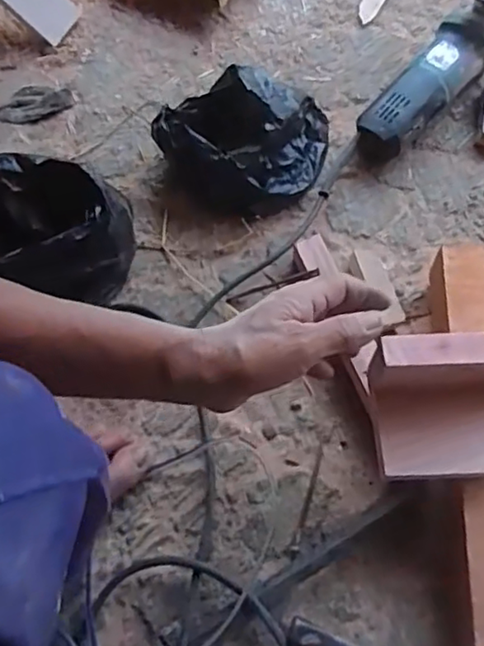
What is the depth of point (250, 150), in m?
0.63
